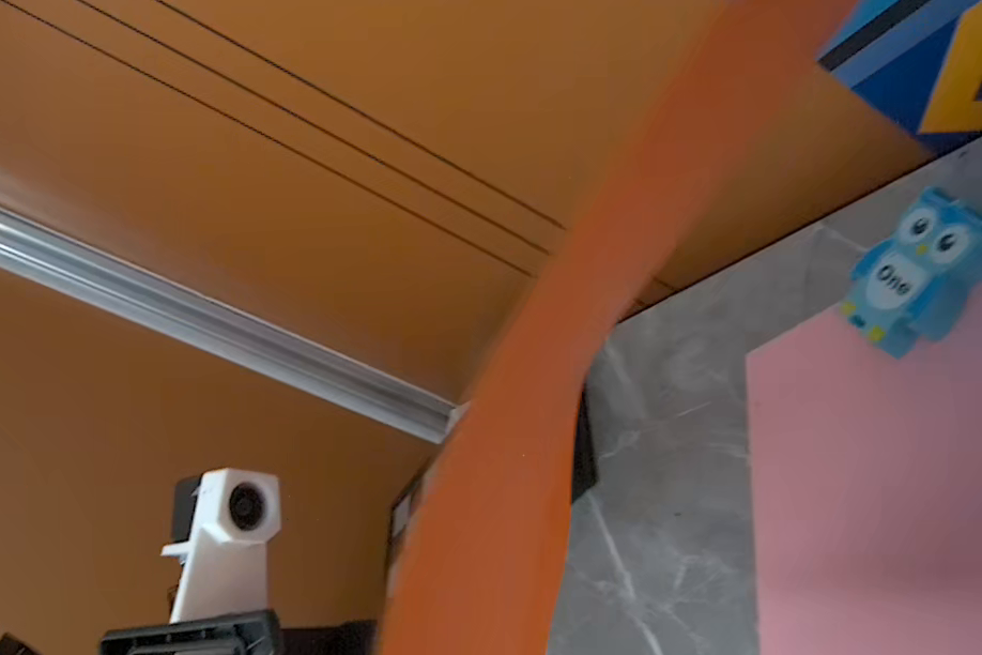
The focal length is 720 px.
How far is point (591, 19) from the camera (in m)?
0.38
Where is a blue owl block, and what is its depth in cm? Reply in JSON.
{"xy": [916, 277], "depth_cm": 33.6}
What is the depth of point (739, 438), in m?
0.43
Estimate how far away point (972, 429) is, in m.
0.31
